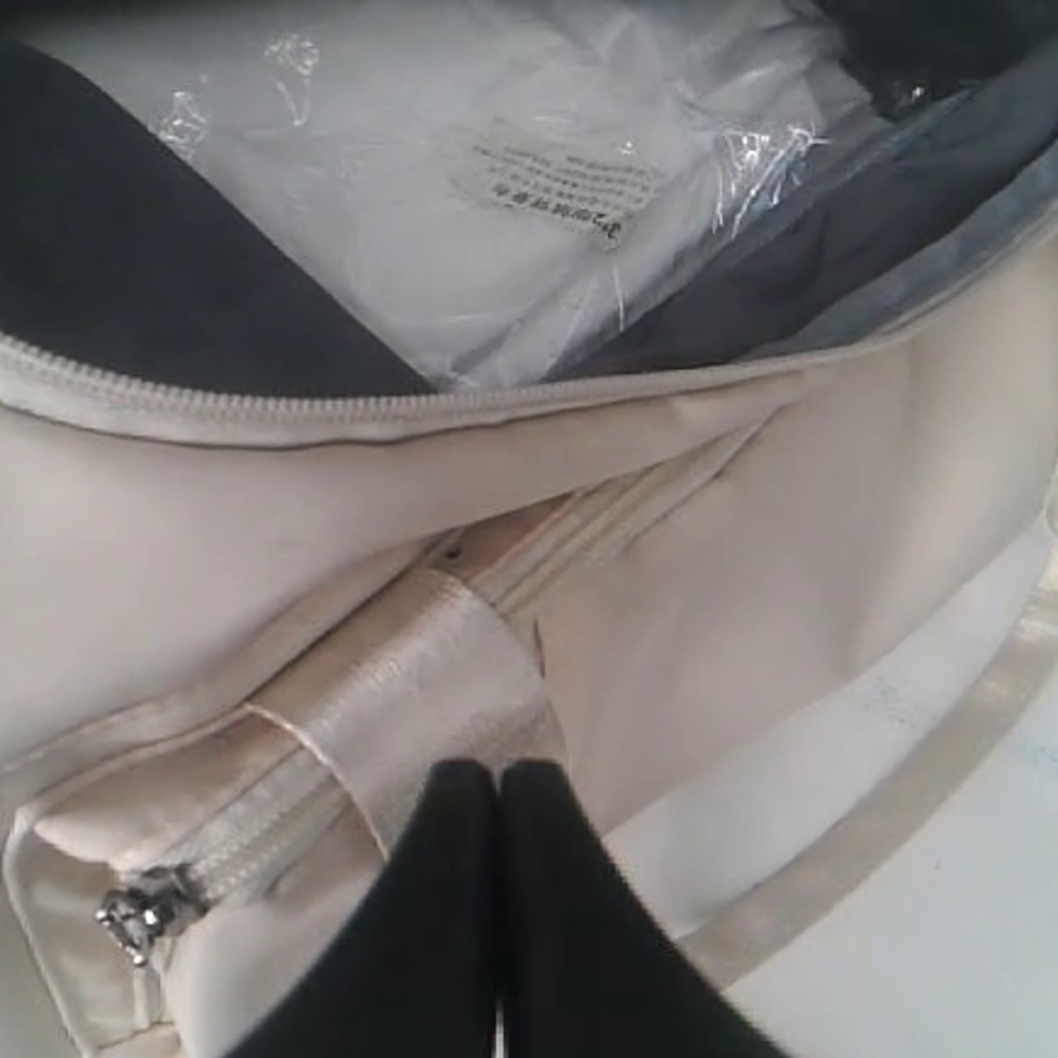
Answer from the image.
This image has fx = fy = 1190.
What is the longest dimension of the label near (584, 188)? [centimetres] -> approx. 5.9cm
